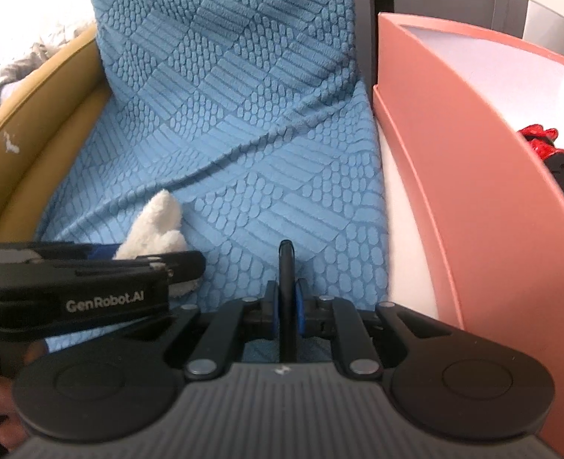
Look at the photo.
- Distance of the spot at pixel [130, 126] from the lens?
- ~327 millimetres
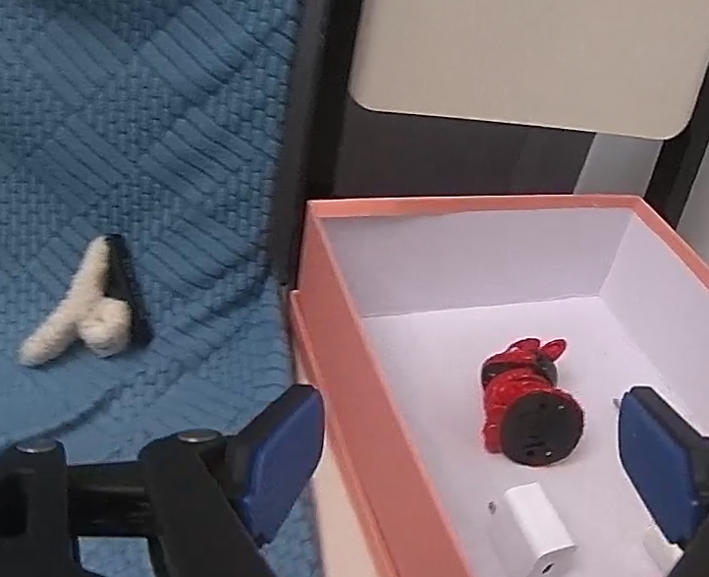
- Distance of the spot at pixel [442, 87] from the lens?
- ~527 millimetres
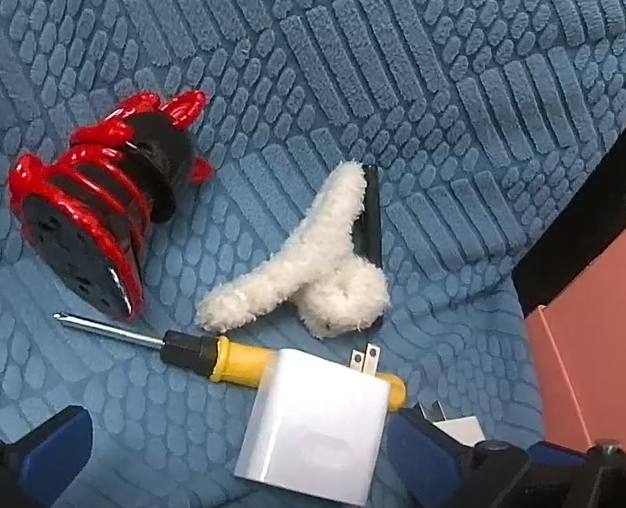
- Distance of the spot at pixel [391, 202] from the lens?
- ~292 millimetres
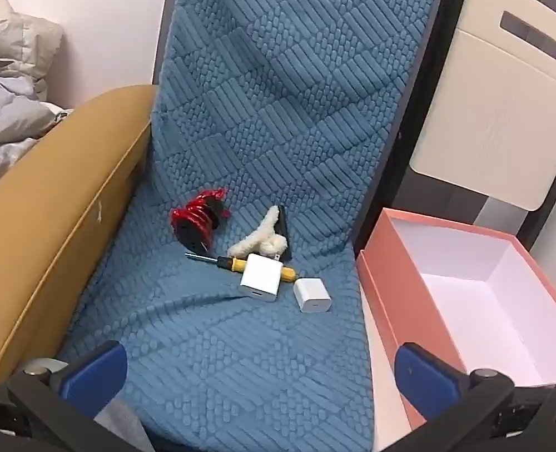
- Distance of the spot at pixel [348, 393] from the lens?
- ~478 millimetres
